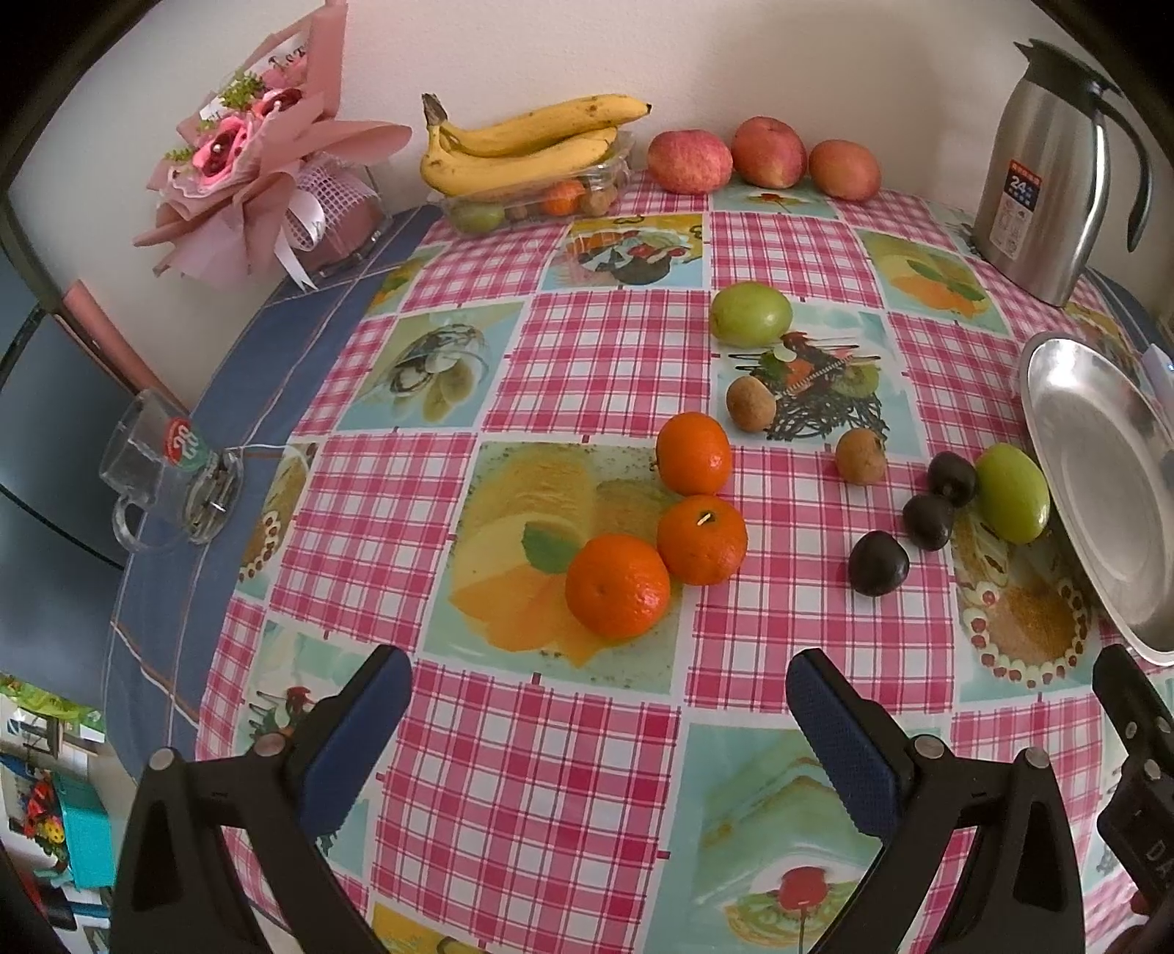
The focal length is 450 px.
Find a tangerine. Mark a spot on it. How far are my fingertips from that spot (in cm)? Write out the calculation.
Where the fingertips would meet: pixel (594, 633), depth: about 13.1 cm
Tangerine: pixel (617, 581), depth: about 15.9 cm
Ahead = object depth - fingertip depth = 15.9 - 13.1 = 2.8 cm
Right of the fingertips: about 0.8 cm
Down from the fingertips: about -1.2 cm
Straight-line distance = sqrt(ahead^2 + right^2 + down^2) = sqrt(2.8^2 + 0.8^2 + (-1.2)^2) = 3.1 cm
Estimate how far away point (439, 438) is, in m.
0.246
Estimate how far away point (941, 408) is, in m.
0.197
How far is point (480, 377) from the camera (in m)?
0.266
